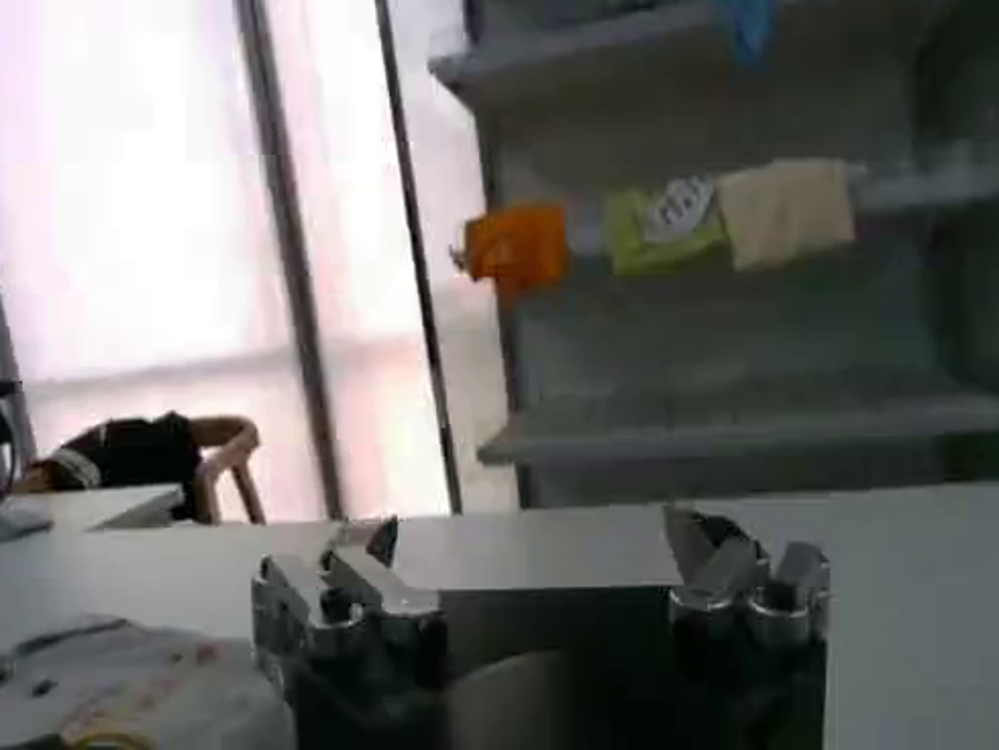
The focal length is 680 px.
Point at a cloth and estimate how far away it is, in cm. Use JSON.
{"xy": [785, 202], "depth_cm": 107.6}
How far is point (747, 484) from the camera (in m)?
1.502
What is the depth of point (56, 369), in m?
2.312
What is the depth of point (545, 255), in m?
1.169
